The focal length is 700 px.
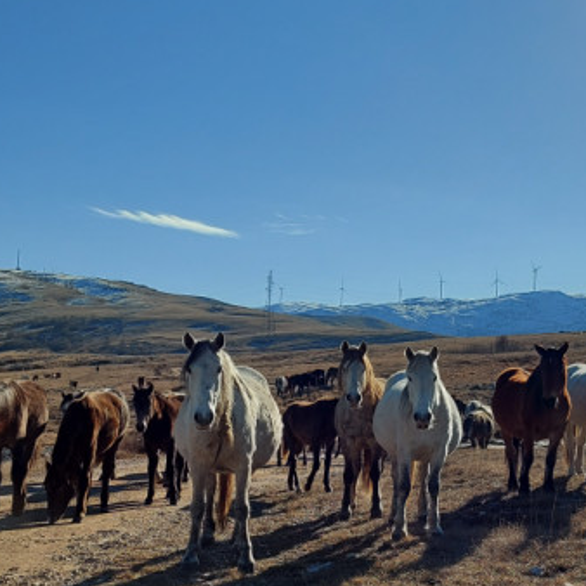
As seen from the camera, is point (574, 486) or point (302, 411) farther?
point (302, 411)

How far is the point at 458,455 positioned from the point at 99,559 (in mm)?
12081

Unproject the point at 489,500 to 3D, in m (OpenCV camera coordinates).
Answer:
(3.49, 3.68, 12.53)

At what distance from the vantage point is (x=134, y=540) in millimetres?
11063

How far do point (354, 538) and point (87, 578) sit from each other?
12.4ft

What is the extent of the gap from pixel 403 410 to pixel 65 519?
670 cm

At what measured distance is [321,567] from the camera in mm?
8948

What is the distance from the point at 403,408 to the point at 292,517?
130 inches

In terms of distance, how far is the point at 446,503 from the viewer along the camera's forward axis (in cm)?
1258

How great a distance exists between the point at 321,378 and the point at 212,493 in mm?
36832

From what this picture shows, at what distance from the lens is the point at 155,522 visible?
12.4m

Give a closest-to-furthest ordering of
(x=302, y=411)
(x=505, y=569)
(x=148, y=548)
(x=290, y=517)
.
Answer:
(x=505, y=569)
(x=148, y=548)
(x=290, y=517)
(x=302, y=411)

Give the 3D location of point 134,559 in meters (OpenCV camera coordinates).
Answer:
(-2.17, 3.66, 9.81)

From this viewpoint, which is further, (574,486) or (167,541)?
(574,486)

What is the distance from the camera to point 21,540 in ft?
36.7

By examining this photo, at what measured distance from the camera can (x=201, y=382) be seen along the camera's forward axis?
842cm

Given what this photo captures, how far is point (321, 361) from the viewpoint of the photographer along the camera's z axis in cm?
7135

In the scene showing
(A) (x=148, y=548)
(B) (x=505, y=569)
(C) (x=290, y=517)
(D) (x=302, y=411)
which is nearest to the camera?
(B) (x=505, y=569)

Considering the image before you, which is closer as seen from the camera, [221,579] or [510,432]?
[221,579]

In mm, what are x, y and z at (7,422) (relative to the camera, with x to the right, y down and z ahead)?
(-5423, 2469, 13542)

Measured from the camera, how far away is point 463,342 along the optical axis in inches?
2779

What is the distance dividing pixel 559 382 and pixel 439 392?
2609 millimetres

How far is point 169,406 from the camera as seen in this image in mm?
16386
